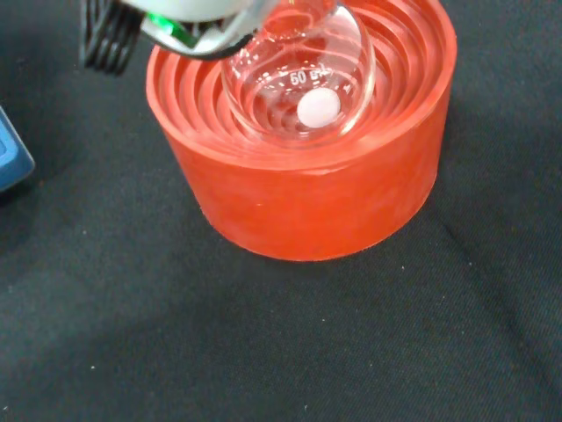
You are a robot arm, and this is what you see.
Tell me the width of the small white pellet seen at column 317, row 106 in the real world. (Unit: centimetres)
1.3cm.
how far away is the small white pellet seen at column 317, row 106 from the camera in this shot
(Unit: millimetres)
156mm.
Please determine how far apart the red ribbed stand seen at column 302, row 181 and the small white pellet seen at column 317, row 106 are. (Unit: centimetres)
2.5cm.
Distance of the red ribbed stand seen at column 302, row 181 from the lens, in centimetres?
14.4cm.
